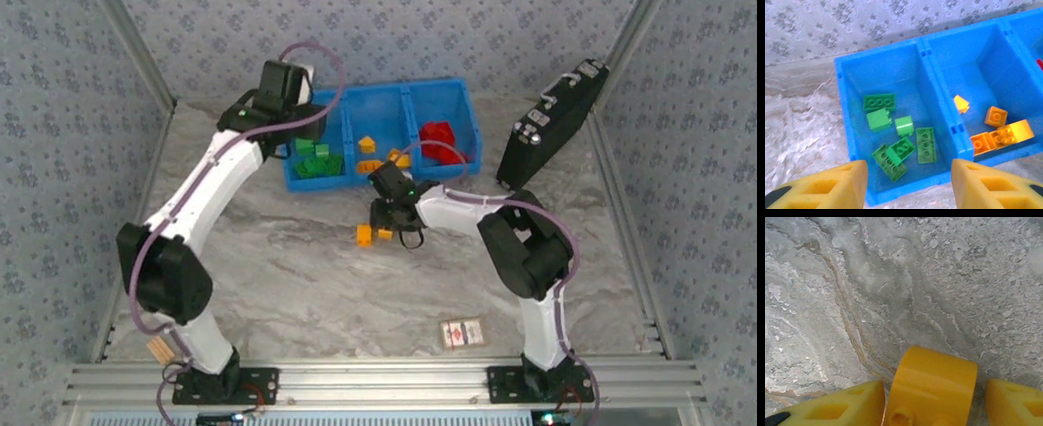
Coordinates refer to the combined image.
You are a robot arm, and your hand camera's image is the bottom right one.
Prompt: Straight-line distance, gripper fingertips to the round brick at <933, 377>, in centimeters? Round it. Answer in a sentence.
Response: The separation between the fingertips and the round brick at <933, 377> measures 2 centimeters.

